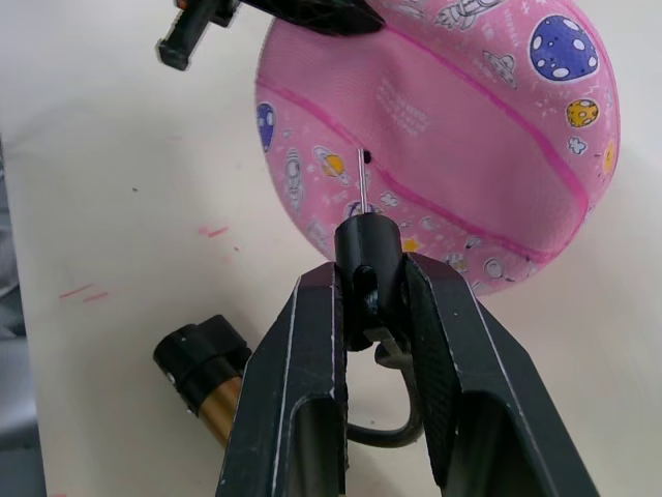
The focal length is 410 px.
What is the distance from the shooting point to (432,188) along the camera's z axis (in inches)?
7.44

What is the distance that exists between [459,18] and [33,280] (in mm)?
301

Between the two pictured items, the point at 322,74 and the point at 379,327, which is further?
the point at 322,74

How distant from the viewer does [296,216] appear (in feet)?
0.681

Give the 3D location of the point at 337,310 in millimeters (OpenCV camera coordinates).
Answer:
(1, 11, 75)

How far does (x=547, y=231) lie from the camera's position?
170 millimetres

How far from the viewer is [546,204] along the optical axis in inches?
6.64

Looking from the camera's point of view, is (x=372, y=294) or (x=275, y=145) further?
(x=275, y=145)

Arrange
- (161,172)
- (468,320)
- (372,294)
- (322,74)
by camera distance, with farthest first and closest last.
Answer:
(161,172)
(322,74)
(372,294)
(468,320)

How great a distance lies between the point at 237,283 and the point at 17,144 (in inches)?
9.34

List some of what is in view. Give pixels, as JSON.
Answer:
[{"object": "needle", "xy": [363, 178]}]

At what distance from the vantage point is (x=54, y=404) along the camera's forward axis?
0.238 metres

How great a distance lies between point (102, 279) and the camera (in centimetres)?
27.3

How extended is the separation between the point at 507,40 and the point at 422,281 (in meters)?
0.124

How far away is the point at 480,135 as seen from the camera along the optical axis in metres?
0.176

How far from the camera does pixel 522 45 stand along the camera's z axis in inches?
6.02

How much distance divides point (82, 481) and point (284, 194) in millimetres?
190

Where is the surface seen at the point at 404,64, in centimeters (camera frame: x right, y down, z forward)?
(3.4, -8.4, 18.7)
